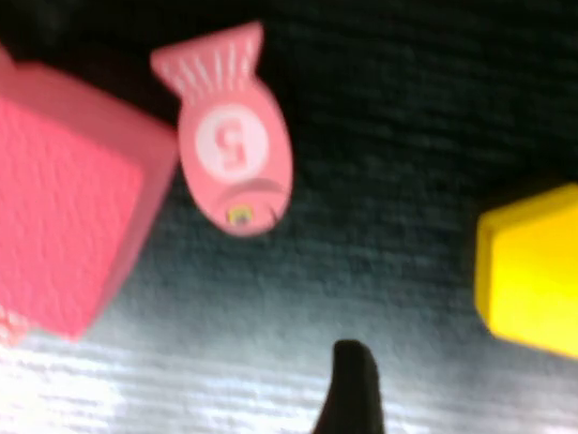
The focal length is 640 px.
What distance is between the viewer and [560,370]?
185 millimetres

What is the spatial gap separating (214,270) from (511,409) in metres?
0.09

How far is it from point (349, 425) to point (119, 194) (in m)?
0.07

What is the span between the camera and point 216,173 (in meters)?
0.15

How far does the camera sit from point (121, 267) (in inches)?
5.63

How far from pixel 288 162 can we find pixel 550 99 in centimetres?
6.7

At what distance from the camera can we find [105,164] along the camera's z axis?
0.409ft

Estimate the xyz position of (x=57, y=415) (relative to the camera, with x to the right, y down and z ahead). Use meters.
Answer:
(-0.067, 0.057, 0.187)

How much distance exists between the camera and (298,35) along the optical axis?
0.16 m

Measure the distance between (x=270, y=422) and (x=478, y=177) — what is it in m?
0.09

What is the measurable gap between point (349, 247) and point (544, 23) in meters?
0.07

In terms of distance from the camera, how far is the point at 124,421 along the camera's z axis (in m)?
0.19

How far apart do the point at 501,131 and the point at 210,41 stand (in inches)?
2.97

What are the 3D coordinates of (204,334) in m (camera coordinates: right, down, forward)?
(-0.023, 0.033, 0.181)

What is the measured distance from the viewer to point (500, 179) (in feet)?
0.55

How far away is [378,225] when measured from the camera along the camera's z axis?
6.76 inches

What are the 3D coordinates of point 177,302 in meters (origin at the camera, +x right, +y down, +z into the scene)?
(-0.031, 0.024, 0.177)

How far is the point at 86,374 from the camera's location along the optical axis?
18.3 cm
